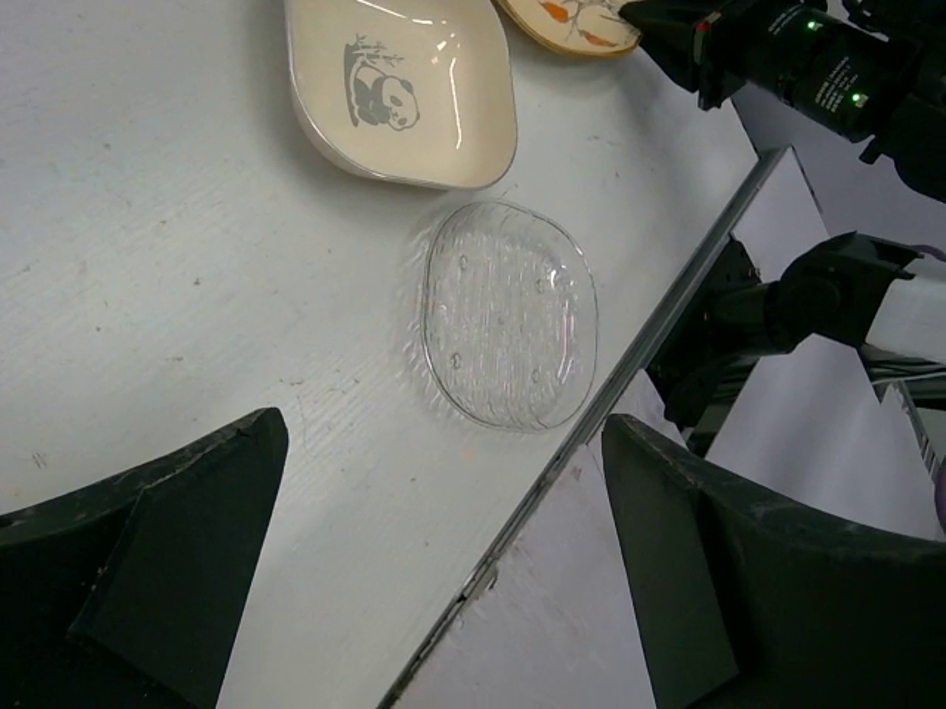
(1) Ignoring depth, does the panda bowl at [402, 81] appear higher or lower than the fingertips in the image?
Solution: Higher.
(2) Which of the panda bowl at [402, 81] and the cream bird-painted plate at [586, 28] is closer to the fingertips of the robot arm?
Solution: The panda bowl.
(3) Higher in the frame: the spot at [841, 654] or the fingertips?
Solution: The fingertips.
